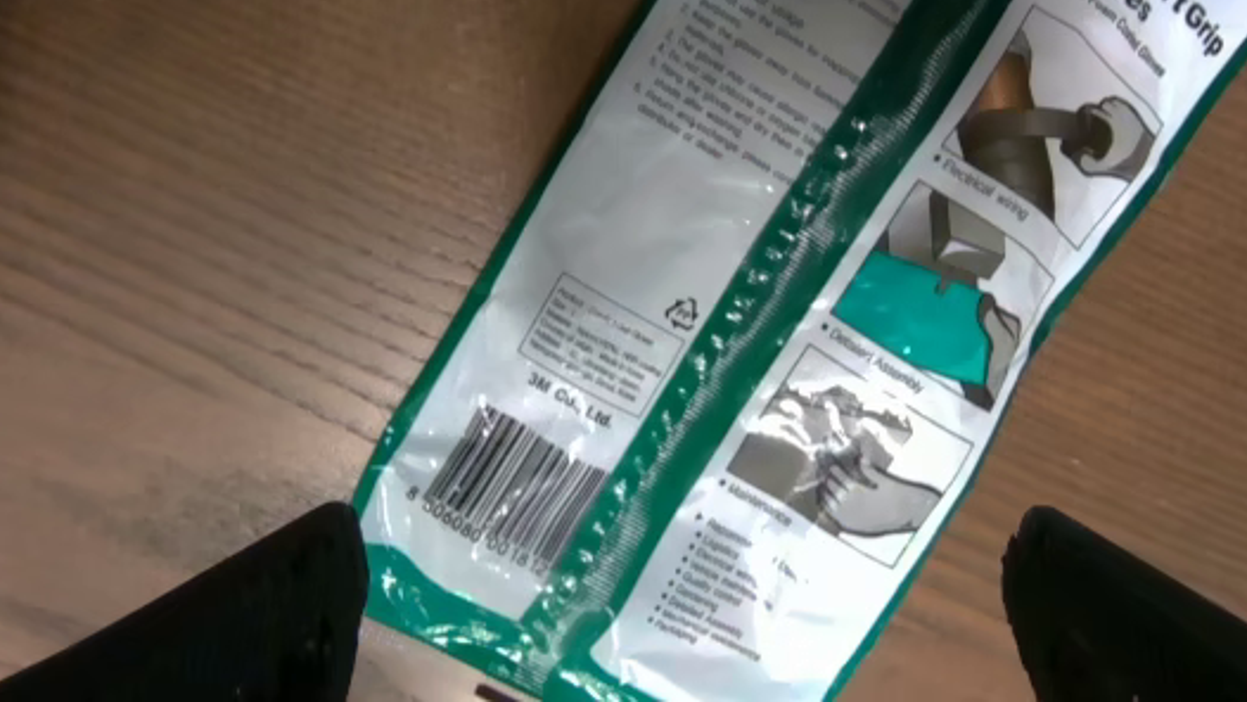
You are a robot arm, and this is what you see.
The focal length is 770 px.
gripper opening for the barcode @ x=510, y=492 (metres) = 0.035
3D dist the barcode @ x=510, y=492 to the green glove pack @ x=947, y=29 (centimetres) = 15.3
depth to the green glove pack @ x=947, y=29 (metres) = 0.178
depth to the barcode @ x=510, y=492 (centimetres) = 19.1
